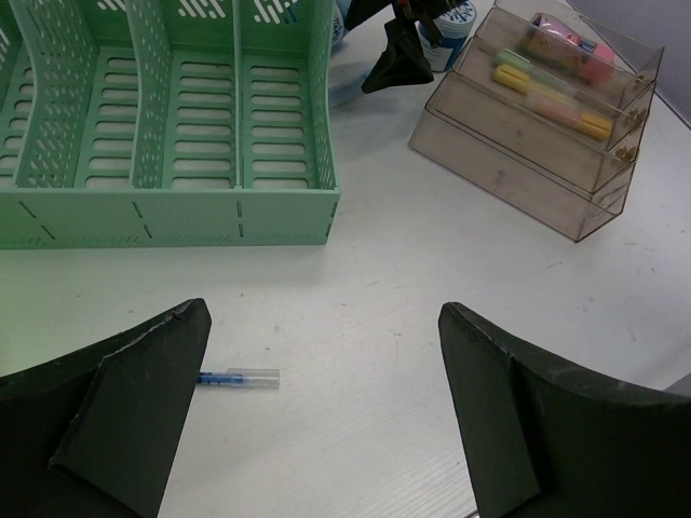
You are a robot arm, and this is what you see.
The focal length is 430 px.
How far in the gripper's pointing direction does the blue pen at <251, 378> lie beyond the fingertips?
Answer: Roughly 6.9 centimetres ahead of the tips.
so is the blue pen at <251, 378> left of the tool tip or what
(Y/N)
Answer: Y
